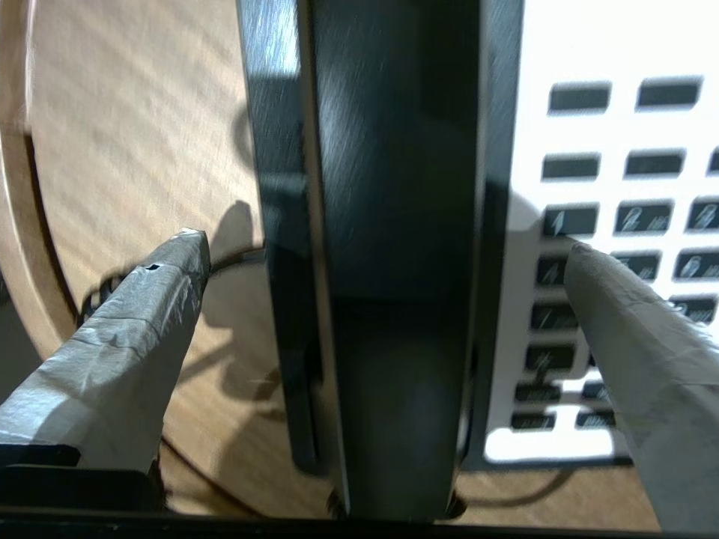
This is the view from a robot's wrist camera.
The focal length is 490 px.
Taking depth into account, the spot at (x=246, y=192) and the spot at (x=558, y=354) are 120 millimeters apart.
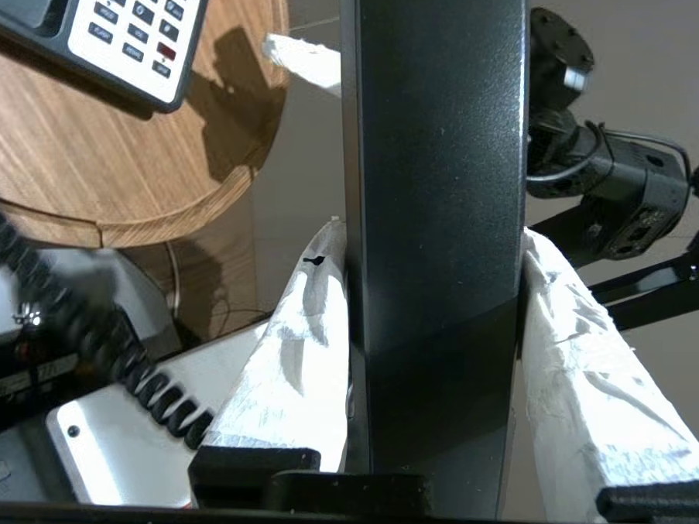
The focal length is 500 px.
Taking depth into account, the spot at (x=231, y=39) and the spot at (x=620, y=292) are 370 millimeters apart.
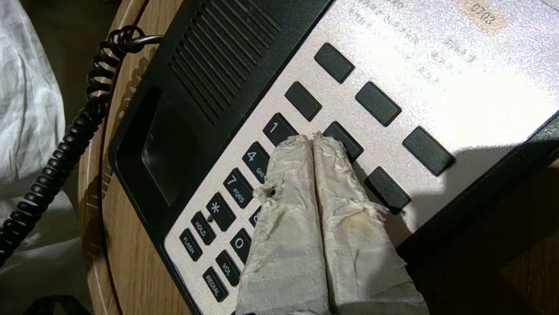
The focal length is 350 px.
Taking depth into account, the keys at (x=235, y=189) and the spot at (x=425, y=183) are 80 millimeters apart.
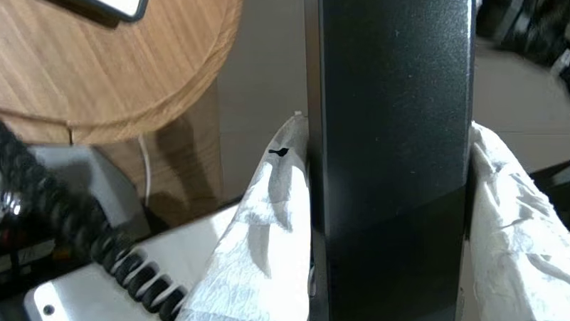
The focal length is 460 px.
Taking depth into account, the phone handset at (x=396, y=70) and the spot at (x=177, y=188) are 1216 millimeters apart.
